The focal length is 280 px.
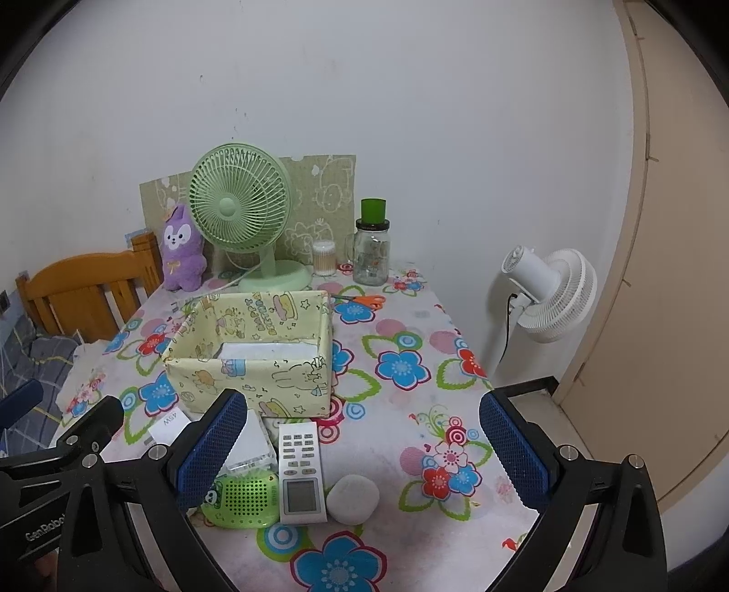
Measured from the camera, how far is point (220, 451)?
0.081 meters

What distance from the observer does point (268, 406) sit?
1.006 ft

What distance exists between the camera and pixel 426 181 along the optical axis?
25.79 inches

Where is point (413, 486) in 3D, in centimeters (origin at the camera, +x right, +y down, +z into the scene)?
(5.5, 18.4, 25.3)

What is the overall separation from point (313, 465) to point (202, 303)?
0.923 feet

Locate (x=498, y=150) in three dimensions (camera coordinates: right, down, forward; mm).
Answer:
(377, -446, 615)

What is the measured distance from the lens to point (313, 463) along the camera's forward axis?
0.842 ft

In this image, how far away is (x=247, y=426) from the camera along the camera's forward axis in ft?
0.901

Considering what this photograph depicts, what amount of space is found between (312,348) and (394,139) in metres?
0.528

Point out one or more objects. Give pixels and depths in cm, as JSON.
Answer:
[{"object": "remote", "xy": [300, 472], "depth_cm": 24.8}]

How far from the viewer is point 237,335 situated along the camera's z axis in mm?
424

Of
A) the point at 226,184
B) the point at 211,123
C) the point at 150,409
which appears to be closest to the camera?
the point at 150,409

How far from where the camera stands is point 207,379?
0.275 m

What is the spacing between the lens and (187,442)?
0.068 meters

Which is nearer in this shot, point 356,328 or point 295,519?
point 295,519

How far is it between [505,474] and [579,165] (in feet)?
3.168

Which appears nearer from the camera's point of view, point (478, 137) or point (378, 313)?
point (378, 313)

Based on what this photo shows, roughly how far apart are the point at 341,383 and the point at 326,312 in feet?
0.338
